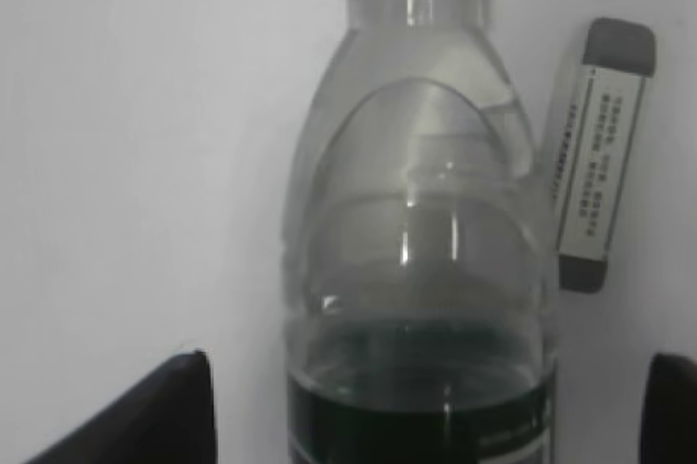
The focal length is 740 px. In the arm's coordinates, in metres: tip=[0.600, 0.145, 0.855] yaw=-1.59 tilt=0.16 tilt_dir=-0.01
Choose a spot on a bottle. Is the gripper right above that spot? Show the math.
Bottle: pixel (418, 257)
Going straight down, the gripper lands at: (422, 372)
Offset right in the image: about 0.000 m
Offset up in the image: about 0.021 m
Image right, in the arm's axes = (cos(yaw), sin(yaw)) = (cos(-1.59), sin(-1.59)) = (-0.019, -1.000)
Image up, in the arm's axes = (-sin(yaw), cos(yaw)) = (1.000, -0.019)
Move = offset right * image right + offset up * image up = 0.000 * (-0.019, -1.000) + 0.021 * (1.000, -0.019) = (0.021, 0.000) m
Goal = tip + move = (0.600, 0.145) + (0.021, 0.000) = (0.621, 0.145) m
Distance to move = sqrt(0.021^2 + 0.000^2) = 0.021 m
Lined up (within 0.02 m)? 0.021 >= 0.02, so no
